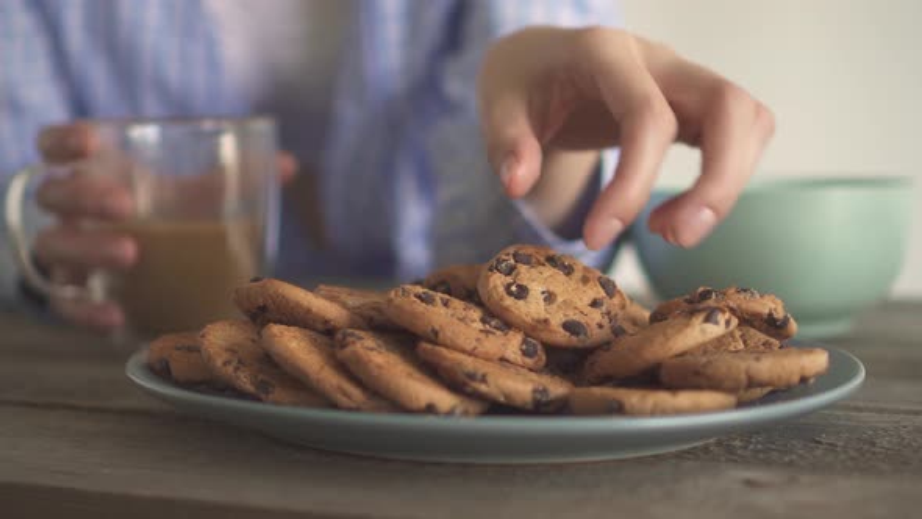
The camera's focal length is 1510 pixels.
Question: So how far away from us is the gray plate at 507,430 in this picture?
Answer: 514 mm.

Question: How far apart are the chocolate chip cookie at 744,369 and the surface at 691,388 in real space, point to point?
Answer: 20 mm.

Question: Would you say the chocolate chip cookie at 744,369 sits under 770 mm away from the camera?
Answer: Yes.

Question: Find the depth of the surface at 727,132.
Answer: 707 mm.

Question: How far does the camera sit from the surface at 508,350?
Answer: 561 mm.

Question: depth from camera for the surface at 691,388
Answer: 544 mm.

